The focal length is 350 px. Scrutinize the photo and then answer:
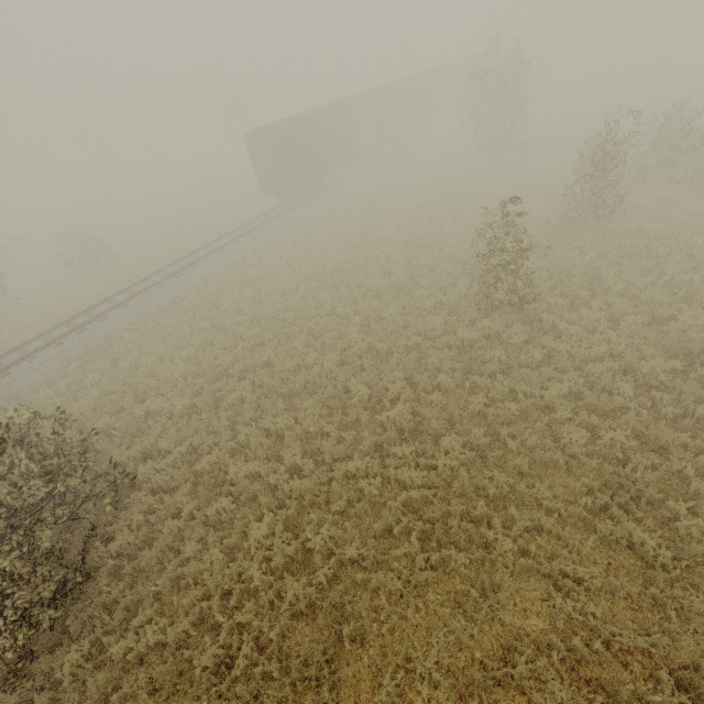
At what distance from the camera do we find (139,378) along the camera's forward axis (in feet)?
41.2

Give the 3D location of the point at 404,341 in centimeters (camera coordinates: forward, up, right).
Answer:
(1115, 33, 165)

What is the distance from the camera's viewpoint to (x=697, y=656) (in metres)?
4.91

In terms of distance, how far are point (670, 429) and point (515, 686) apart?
5605mm

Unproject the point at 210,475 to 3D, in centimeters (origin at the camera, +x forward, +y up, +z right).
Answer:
(856, -301, -344)

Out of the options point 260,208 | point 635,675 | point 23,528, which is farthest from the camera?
point 260,208

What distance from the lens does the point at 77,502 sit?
29.8 feet

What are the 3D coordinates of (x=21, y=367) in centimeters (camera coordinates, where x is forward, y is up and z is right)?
(1447, -66, -1359)

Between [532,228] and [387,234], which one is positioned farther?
[387,234]

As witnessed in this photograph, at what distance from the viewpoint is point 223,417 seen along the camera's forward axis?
10.2m

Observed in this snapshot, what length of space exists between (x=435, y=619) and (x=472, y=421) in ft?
14.1

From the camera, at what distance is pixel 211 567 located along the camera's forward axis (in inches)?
265

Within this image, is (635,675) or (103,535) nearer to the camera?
(635,675)

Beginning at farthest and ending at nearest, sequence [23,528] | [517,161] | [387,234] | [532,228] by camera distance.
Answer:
[517,161] > [387,234] > [532,228] > [23,528]

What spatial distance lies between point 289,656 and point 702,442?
8.56m

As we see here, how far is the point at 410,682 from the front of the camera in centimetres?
531

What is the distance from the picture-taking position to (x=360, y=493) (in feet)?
25.7

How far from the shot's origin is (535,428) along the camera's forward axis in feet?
26.6

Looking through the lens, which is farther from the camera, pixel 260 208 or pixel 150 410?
pixel 260 208
